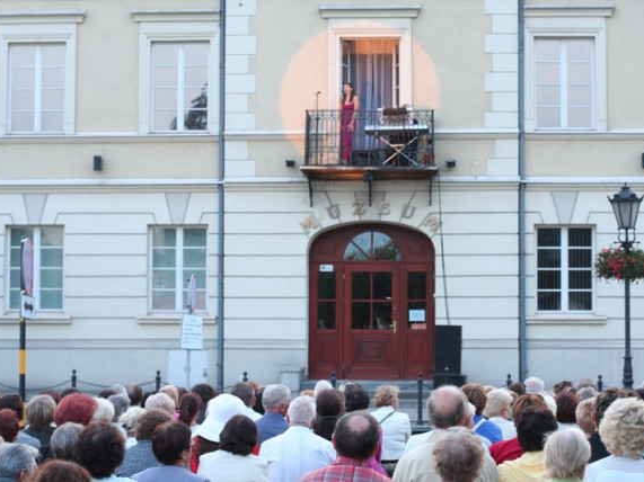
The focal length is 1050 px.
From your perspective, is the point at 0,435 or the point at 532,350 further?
the point at 532,350

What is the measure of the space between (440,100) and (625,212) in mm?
6414

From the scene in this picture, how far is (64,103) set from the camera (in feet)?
75.0

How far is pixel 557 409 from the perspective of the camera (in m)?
8.64

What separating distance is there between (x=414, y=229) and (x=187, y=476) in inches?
628

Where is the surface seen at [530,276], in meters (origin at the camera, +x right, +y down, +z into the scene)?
(4.39, 0.75, 22.00)

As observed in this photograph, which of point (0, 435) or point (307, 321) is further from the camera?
point (307, 321)

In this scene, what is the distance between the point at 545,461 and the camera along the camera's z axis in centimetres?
645

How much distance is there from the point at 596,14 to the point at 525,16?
1489mm

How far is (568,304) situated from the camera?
871 inches

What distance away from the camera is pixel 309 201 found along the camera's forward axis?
22.3m

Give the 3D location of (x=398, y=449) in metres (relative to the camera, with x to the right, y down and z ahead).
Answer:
(0.70, 1.91, 9.58)

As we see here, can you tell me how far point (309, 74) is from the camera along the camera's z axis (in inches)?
880

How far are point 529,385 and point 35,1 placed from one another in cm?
1540

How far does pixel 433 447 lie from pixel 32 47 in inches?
752

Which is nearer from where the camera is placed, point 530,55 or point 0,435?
point 0,435

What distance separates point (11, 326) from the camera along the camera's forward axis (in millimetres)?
22728

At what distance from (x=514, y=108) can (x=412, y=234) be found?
3455 millimetres

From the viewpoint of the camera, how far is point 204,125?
22.9m

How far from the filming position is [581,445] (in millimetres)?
6290

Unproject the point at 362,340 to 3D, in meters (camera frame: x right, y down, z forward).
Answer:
(0.88, 2.16, 22.71)
